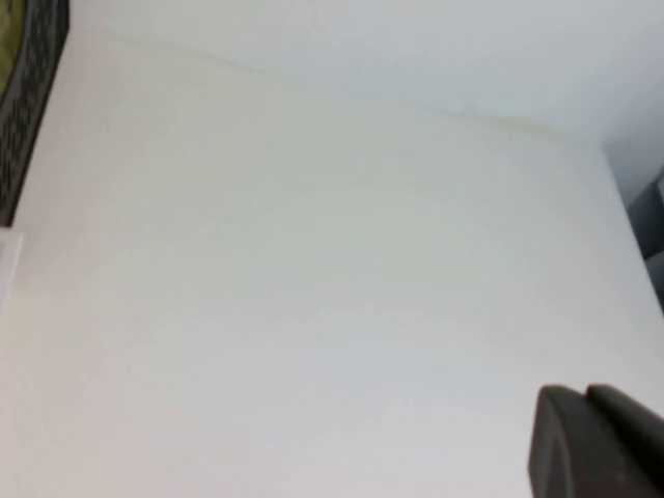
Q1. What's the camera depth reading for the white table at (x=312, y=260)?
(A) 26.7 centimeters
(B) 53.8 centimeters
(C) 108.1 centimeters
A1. B

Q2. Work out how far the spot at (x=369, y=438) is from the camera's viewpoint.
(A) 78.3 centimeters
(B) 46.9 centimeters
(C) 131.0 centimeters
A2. B

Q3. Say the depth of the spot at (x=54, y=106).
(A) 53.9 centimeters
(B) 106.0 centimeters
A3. A

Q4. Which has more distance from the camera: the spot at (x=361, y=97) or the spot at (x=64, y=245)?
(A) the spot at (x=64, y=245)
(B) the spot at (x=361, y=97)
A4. B

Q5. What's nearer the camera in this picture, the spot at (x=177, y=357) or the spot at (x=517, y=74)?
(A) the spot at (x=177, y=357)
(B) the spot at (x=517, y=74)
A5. A

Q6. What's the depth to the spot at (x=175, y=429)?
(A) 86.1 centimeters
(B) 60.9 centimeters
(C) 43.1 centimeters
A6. C

